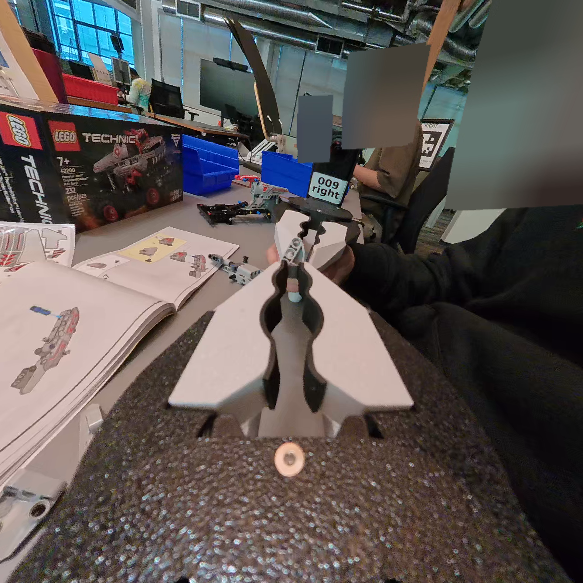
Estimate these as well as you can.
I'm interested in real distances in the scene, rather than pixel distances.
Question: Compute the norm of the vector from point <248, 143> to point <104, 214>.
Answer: 442 centimetres

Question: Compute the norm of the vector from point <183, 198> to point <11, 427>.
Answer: 53 centimetres

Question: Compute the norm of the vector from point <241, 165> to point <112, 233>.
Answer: 95 centimetres

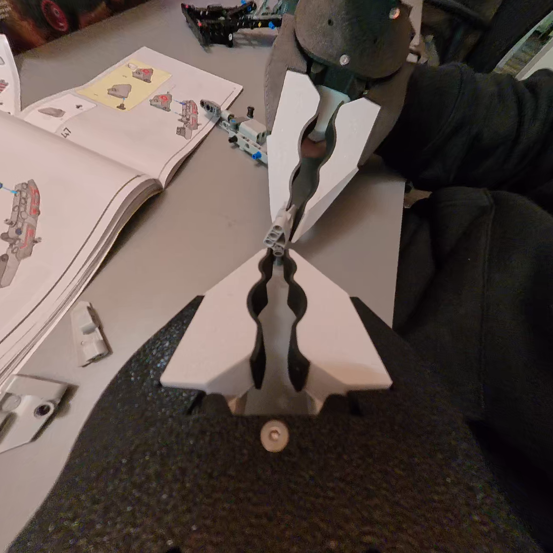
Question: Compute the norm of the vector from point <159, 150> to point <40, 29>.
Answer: 20 centimetres

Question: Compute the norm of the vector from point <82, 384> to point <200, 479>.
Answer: 13 centimetres

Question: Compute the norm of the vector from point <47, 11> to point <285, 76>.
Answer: 30 centimetres

